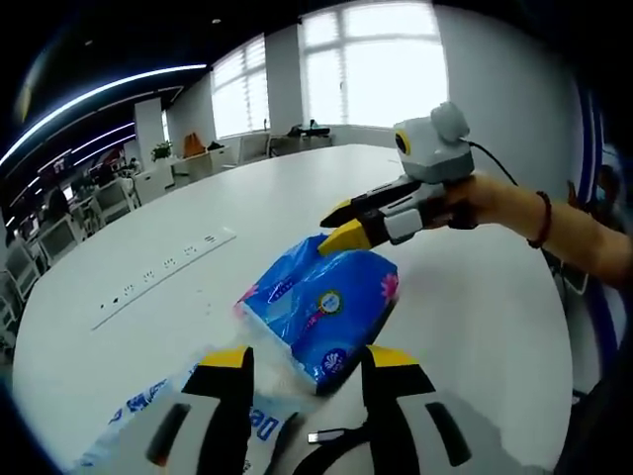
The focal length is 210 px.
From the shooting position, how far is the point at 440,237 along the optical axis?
31.5cm

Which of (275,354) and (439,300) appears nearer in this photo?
(275,354)

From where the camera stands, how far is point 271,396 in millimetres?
131

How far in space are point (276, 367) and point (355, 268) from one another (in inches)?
4.17

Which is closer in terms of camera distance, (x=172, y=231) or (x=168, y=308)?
(x=168, y=308)

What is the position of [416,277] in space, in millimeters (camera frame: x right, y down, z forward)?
(128, 32, 237)

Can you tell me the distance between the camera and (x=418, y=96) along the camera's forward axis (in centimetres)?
138.9

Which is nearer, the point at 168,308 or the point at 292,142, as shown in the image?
the point at 168,308

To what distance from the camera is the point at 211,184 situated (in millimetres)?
678

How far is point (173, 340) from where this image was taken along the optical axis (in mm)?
167

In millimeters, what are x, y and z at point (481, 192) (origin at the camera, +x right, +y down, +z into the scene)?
(175, -62, 160)

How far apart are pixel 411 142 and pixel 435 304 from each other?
0.570ft

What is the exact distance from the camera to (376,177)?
2.060ft

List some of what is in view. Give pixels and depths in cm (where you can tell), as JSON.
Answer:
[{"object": "socket strip", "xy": [162, 272], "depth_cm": 26.1}, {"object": "tissue pack", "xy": [321, 308], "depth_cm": 14.3}, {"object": "small stick", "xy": [326, 435]}, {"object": "white table", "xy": [475, 297], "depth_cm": 19.8}]

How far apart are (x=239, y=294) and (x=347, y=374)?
0.15 meters

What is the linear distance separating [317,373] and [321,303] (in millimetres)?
50

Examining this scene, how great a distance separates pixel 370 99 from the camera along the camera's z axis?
1693 mm

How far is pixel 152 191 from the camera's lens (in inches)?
92.86
